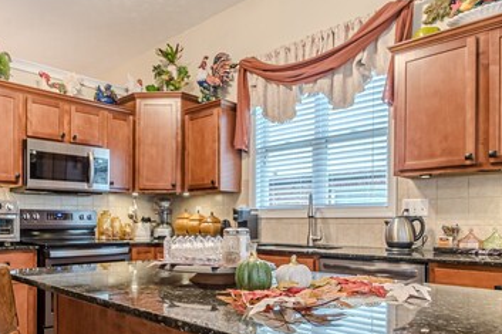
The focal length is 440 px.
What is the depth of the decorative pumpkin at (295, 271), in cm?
127.1
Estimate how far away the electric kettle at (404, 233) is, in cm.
274.2
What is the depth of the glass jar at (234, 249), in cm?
140.1
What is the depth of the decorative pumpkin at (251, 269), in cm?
117.4
